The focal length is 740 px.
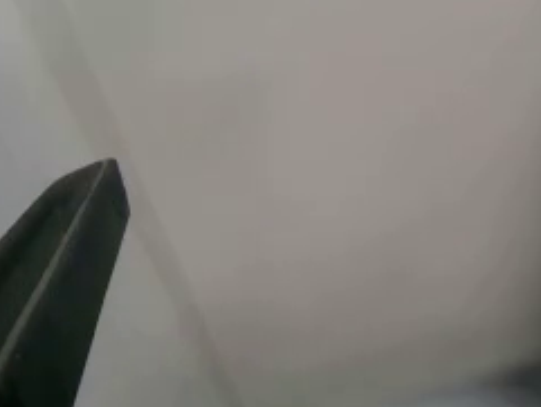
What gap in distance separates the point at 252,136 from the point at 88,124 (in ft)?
0.355

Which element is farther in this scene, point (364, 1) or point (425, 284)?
point (425, 284)

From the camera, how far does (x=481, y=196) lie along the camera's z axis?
591 mm

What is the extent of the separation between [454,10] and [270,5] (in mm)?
121

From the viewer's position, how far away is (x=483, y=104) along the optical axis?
524 millimetres

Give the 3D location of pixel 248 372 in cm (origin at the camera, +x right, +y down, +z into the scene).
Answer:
(-2.0, 16.2, 71.0)

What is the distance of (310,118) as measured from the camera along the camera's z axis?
51.3 cm

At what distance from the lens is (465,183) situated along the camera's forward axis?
578mm

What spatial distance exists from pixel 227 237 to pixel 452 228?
190mm

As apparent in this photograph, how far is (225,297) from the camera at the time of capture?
2.064 ft

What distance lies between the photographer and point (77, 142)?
0.499 m

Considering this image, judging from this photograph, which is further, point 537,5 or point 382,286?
point 382,286

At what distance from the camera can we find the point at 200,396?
719mm

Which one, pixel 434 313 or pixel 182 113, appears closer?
pixel 182 113

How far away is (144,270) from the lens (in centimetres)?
59.0

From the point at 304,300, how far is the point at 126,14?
1.005ft

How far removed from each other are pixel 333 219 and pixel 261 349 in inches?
6.81

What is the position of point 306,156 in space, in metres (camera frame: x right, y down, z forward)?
(0.027, -0.034, 0.534)

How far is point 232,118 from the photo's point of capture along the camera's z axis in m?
0.502

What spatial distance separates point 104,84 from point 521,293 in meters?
0.443

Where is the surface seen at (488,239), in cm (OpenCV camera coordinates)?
(19.2, 3.2, 62.9)
